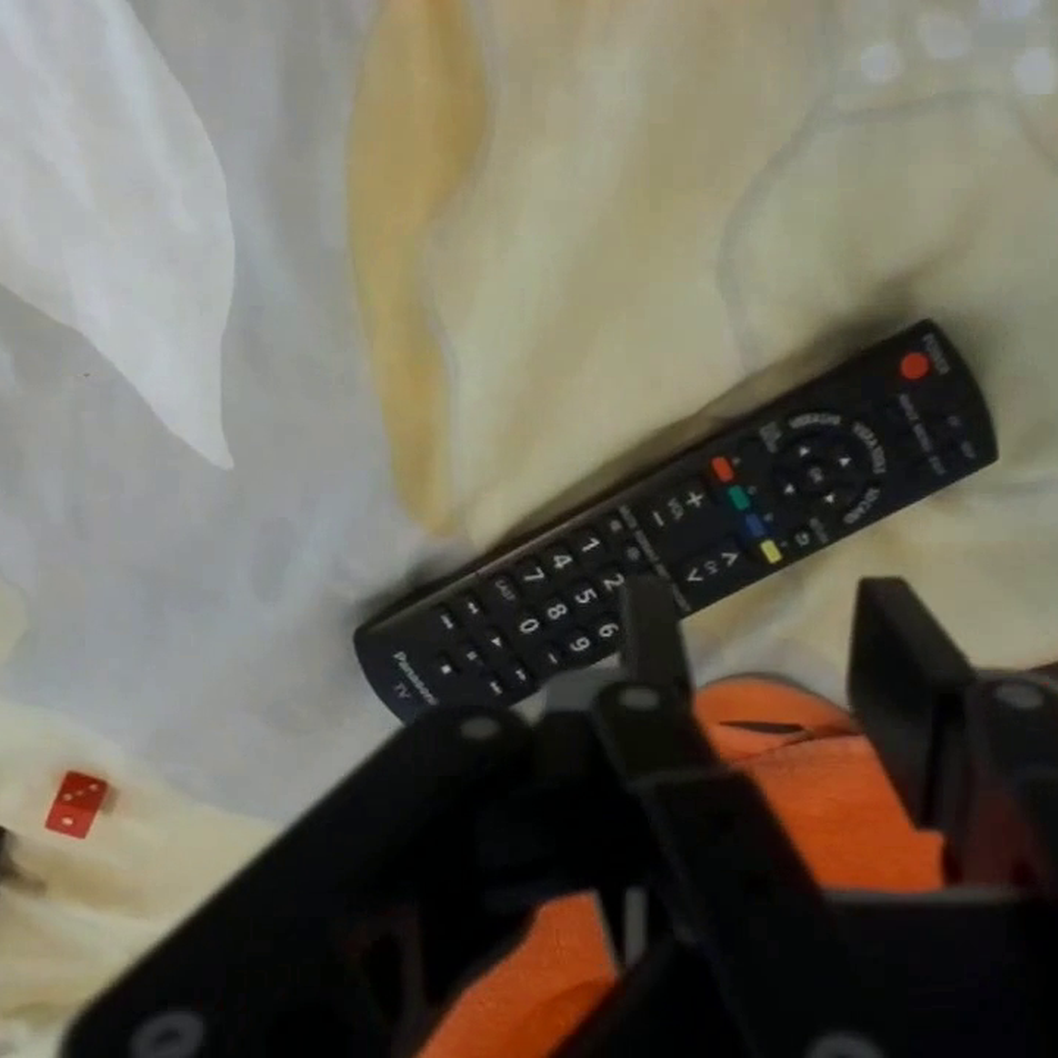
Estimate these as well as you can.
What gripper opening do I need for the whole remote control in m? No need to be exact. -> 0.05 meters.
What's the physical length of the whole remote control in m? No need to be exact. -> 0.21 meters.
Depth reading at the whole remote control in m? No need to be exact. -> 0.33 meters.
